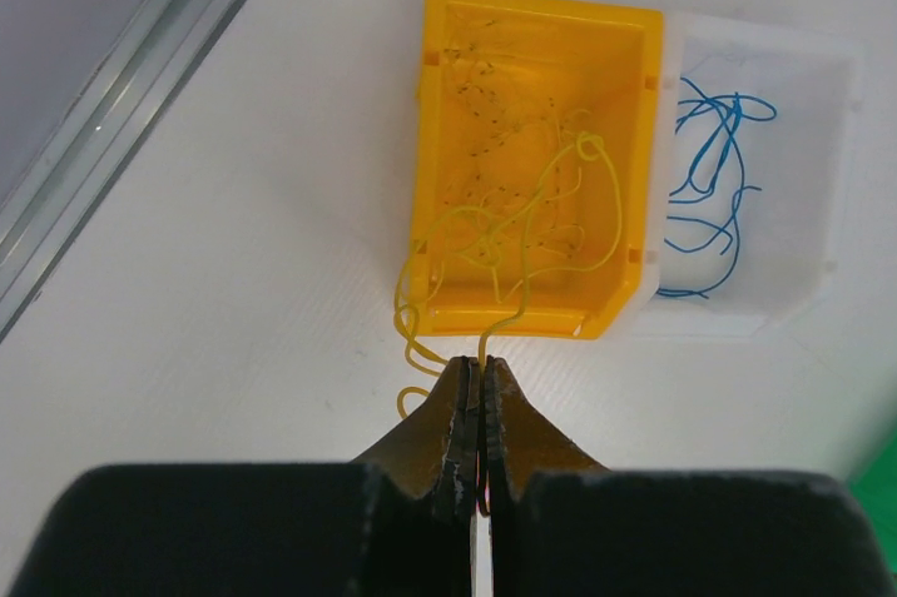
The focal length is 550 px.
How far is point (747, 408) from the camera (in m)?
0.401
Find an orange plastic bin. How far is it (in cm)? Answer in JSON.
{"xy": [528, 324], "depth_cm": 32.3}
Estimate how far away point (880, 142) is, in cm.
38.8
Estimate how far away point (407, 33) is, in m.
0.322
